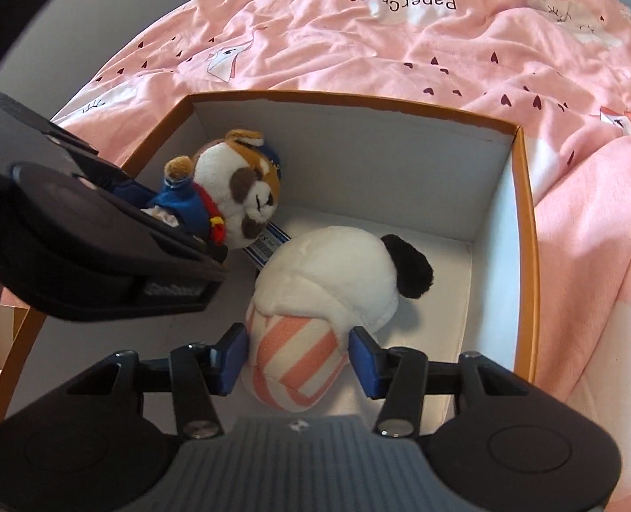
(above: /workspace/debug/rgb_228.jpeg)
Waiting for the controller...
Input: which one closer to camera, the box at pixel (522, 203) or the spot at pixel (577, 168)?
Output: box at pixel (522, 203)
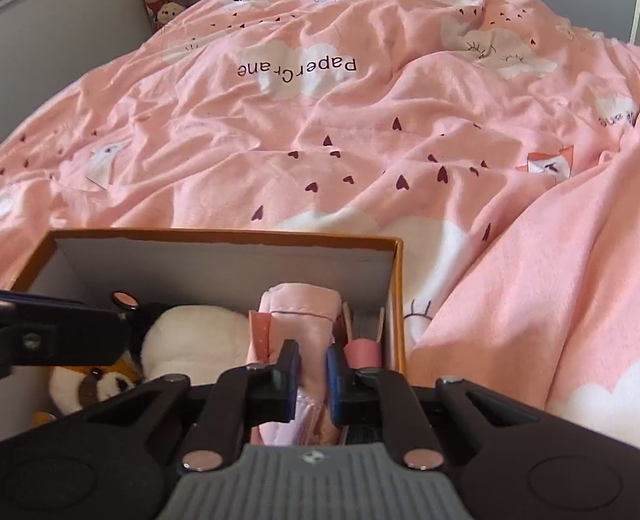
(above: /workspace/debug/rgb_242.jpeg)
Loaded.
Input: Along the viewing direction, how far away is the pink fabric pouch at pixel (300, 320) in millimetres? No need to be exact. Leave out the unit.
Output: 146
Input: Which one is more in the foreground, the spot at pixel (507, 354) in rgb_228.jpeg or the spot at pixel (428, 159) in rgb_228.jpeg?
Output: spot at pixel (507, 354) in rgb_228.jpeg
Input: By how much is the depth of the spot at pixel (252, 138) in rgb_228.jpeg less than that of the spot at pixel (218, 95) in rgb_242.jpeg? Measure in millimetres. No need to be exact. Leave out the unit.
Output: 254
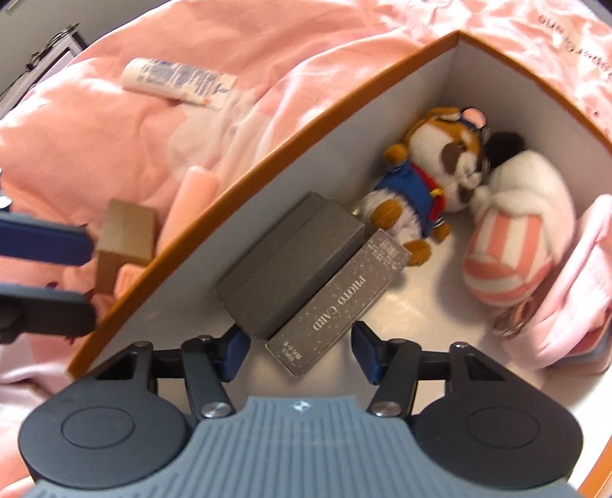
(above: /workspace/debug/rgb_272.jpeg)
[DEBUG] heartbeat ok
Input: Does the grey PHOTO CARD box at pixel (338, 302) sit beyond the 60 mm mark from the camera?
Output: Yep
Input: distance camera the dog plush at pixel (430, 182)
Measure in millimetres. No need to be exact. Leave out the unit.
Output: 169
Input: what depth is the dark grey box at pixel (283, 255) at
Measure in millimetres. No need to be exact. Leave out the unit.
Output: 132
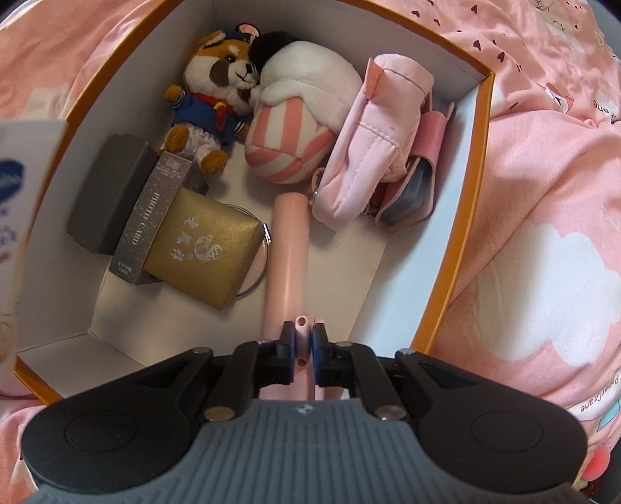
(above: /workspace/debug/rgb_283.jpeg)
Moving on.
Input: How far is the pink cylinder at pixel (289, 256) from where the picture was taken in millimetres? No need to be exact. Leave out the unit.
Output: 199
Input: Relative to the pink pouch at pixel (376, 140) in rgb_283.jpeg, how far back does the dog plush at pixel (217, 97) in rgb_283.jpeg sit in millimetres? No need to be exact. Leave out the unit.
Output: 31
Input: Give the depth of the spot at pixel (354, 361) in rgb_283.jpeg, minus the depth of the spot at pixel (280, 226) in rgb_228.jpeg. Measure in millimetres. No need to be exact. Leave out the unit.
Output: -178
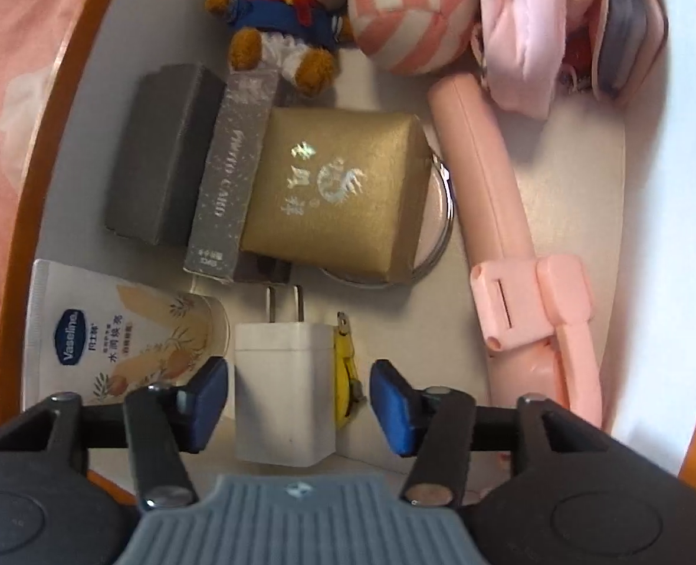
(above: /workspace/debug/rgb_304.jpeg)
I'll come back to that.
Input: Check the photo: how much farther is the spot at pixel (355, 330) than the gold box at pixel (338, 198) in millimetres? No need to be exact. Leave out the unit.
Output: 55
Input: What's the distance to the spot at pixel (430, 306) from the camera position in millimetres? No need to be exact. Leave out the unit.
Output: 197
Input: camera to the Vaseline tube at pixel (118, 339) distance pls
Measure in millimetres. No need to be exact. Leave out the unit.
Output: 159
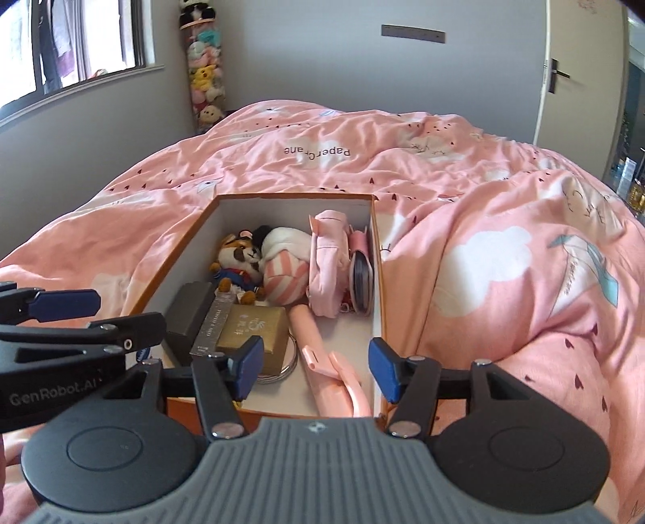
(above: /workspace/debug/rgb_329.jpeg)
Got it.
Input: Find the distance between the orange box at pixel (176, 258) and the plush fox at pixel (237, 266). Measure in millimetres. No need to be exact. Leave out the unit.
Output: 92
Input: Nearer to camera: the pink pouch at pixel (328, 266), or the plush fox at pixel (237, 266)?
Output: pink pouch
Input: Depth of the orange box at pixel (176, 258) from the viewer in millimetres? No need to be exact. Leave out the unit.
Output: 300
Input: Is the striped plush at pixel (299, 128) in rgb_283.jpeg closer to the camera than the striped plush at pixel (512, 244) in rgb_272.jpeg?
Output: Nope
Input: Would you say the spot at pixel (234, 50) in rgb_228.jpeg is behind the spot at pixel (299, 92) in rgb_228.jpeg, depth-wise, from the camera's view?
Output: Yep
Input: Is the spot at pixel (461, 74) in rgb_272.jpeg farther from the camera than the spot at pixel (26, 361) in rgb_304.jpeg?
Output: Yep
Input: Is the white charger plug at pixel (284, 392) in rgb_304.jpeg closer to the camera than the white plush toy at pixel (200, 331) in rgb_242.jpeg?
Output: Yep
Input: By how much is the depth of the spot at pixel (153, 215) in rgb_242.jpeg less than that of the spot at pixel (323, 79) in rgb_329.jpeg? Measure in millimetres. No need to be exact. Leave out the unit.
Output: 1509
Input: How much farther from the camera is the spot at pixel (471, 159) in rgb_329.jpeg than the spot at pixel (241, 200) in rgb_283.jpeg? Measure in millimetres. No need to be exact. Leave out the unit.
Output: 546
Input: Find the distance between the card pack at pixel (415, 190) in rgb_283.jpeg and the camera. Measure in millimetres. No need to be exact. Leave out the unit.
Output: 166
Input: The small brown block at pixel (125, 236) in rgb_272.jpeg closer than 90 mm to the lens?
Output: Nope
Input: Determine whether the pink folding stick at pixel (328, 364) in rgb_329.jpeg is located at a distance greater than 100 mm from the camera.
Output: Yep
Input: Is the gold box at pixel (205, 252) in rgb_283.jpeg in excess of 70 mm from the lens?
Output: Yep
